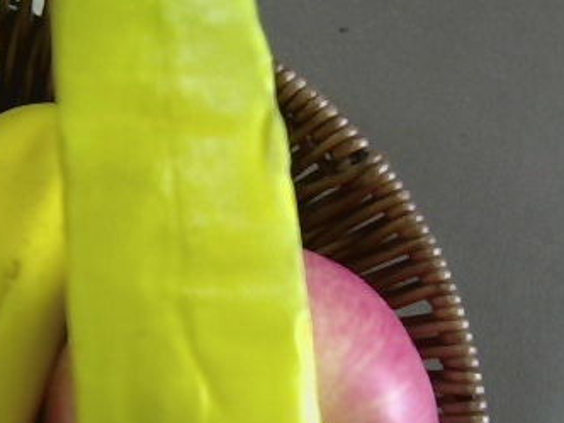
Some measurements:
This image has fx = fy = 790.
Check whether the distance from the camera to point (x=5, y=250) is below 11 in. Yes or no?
Yes.
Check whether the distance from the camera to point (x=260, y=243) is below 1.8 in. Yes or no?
No.
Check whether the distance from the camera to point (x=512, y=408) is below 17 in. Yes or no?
Yes.
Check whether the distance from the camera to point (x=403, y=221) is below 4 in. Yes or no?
No.
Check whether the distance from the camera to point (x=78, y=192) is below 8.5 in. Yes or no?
Yes.
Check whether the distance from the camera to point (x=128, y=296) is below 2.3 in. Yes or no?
No.
